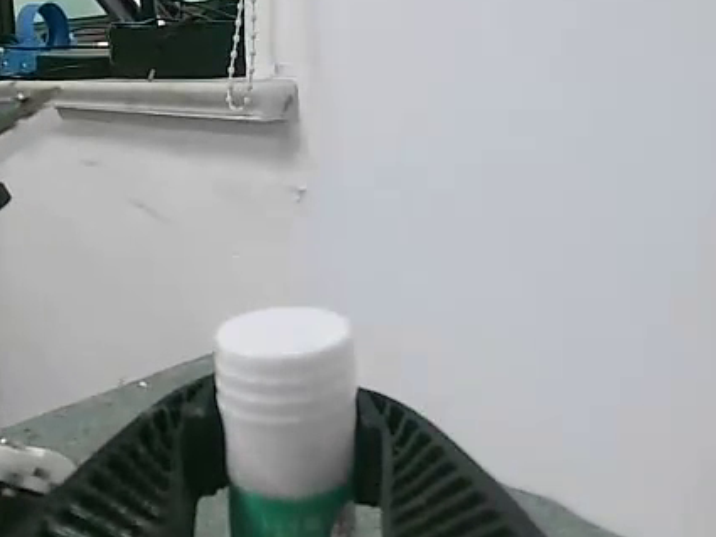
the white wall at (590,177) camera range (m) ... 0.435
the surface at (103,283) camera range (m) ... 0.859
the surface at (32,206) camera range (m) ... 0.943
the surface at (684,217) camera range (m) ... 0.403
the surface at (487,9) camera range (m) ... 0.460
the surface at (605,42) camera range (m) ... 0.416
